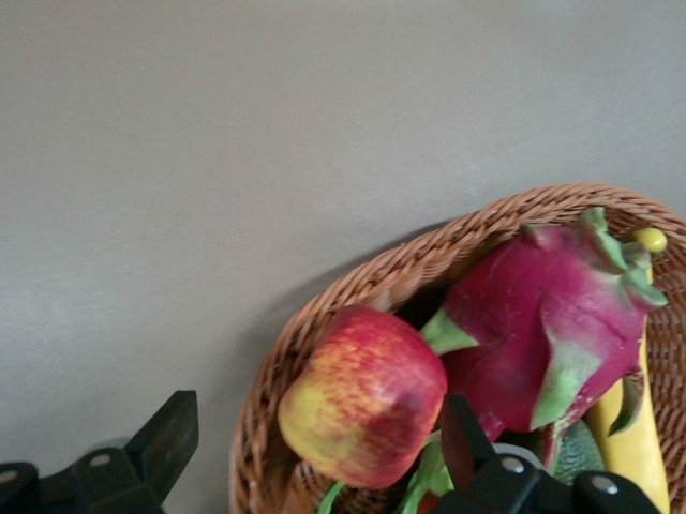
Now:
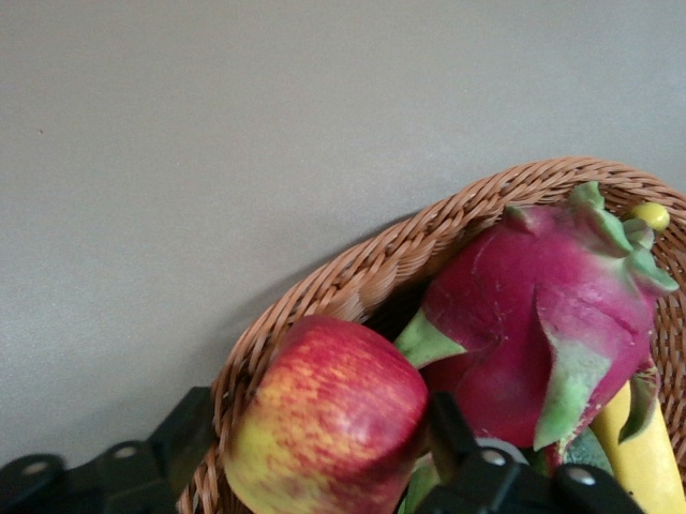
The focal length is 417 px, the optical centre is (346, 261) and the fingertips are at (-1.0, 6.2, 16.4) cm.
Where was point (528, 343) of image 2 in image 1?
[532, 341]
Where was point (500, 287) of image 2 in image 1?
[510, 292]
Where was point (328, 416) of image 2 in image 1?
[367, 382]
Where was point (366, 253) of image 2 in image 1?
[398, 256]
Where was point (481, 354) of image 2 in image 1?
[491, 348]
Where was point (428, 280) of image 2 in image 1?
[449, 282]
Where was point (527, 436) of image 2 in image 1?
[526, 419]
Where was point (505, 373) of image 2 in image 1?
[510, 365]
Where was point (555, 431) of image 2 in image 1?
[548, 414]
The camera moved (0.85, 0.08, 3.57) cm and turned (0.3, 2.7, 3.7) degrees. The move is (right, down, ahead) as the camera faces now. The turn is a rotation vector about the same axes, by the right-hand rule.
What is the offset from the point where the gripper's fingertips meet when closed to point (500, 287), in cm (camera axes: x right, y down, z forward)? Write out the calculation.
In image 1: (510, 292)
Lens distortion: small, but there's too little parallax to triangulate reliably
Depth ≈ 17.6 cm
Right of the camera = (x - centre x) × depth / focal length = (500 - 346) × 17.6 / 417 = 6.5 cm
Down from the camera = (y - centre y) × depth / focal length = (287 - 261) × 17.6 / 417 = 1.1 cm
From the fingertips = (right, down, depth) - fingertips = (6.5, 1.1, 17.6) - (-1.0, 6.2, 16.4) = (7.5, -5.1, 1.2) cm
Between the fingers? no
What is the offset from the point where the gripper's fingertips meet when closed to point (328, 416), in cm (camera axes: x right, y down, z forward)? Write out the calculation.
In image 1: (367, 382)
Lens distortion: small
Corrected for the turn = (367, 382) rotated by (-0.3, -2.7, -3.7) degrees = (355, 383)
Parallax in y = 383 - 416 = -33 px
Pixels from centre = 383 - 261 = 122 px
Depth = (focal length × move down - pixels from centre × move ahead) / parallax = (417 × 0.08 - 122 × 3.57) / (-33) = (33.36 - 435.54) / (-33) = -402.18 / (-33) = 12.2 cm
Right of the camera = (x - centre x) × depth / focal length = (328 - 346) × 12.2 / 417 = -0.5 cm
Down from the camera = (y - centre y) × depth / focal length = (416 - 261) × 12.2 / 417 = 4.5 cm
From the fingertips = (right, down, depth) - fingertips = (-0.5, 4.5, 12.2) - (-1.0, 6.2, 16.4) = (0.5, -1.7, -4.2) cm
Between the fingers? no
